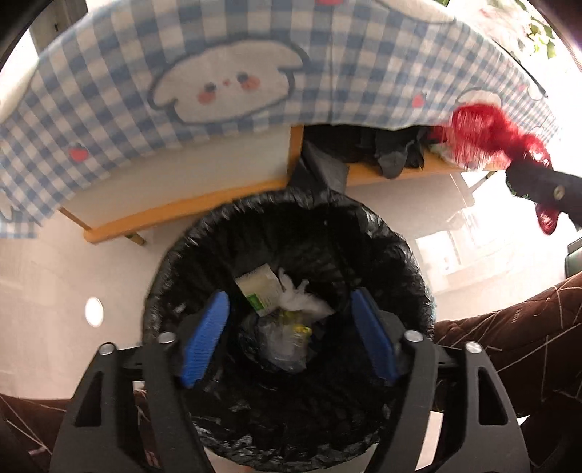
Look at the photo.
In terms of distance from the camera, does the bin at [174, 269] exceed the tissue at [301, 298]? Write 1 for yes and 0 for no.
0
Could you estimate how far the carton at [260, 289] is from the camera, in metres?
0.350 m
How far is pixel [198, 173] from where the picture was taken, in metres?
0.272 m
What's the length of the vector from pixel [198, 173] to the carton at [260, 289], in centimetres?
20.0 cm
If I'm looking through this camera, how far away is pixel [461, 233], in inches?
20.3 in
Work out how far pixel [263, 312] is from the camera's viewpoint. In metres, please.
0.393 m
